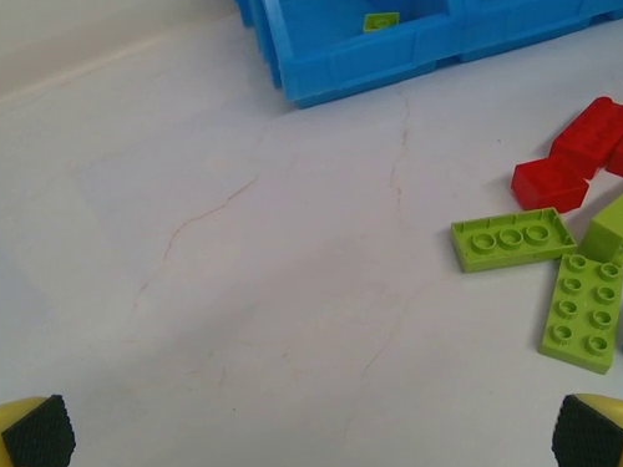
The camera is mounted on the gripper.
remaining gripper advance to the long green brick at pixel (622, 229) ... 16.5 cm
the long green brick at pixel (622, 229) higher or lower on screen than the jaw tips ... higher
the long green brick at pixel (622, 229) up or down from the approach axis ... down
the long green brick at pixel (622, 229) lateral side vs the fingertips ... right
